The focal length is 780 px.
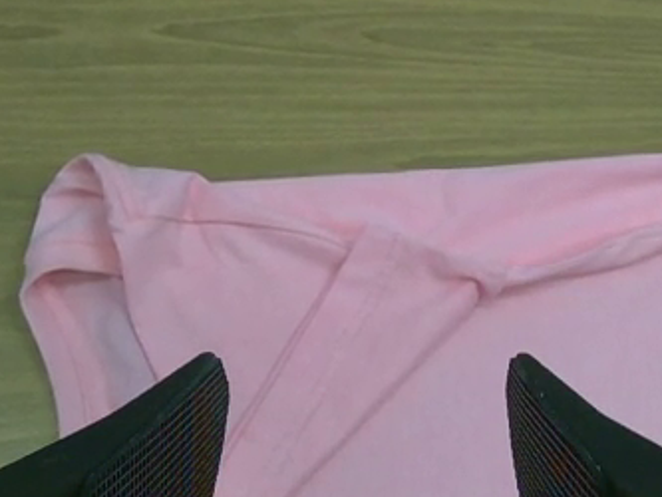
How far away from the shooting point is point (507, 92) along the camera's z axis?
48.3cm

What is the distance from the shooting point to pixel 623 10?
0.54 meters

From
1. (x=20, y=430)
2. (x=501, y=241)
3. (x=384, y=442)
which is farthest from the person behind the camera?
(x=501, y=241)

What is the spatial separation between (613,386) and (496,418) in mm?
72

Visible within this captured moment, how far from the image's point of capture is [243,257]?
394 millimetres

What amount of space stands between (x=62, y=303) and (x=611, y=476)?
322mm

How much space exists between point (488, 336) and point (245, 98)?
187mm

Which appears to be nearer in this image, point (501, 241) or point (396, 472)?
point (396, 472)

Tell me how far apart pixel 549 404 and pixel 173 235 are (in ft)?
0.99

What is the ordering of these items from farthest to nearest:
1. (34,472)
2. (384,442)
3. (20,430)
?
(384,442) > (20,430) > (34,472)

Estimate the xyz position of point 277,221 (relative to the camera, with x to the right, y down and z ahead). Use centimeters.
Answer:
(-2.7, -1.4, 40.6)

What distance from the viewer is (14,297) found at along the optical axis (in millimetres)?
366

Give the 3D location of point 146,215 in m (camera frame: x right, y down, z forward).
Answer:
(-0.090, -0.016, 0.393)

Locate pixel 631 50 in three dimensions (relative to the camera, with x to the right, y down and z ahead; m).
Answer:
(0.207, -0.136, 0.523)

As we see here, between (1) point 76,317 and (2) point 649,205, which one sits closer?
(1) point 76,317

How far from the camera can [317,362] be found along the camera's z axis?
377mm

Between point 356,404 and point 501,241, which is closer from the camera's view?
point 356,404

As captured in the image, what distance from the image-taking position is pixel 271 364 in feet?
1.22

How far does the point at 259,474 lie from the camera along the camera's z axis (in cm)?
34.9

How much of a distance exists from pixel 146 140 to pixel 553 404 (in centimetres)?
34.0

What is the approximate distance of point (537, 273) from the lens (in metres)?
0.42

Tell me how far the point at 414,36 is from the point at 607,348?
224 millimetres

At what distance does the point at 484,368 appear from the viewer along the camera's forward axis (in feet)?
1.29
